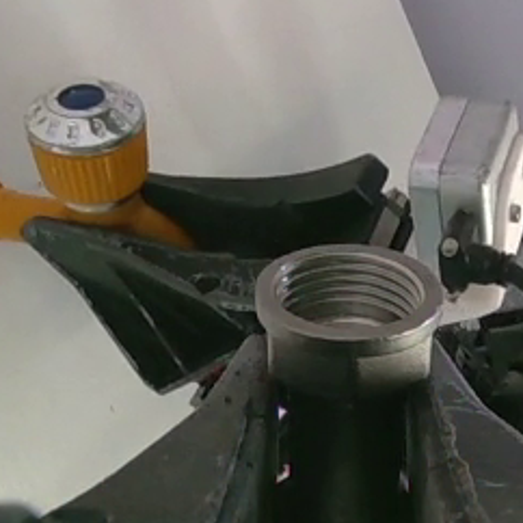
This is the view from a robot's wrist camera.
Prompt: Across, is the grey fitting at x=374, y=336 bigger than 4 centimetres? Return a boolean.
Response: False

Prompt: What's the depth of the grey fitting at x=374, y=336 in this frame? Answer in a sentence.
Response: The camera is separated from the grey fitting at x=374, y=336 by 10.7 centimetres.

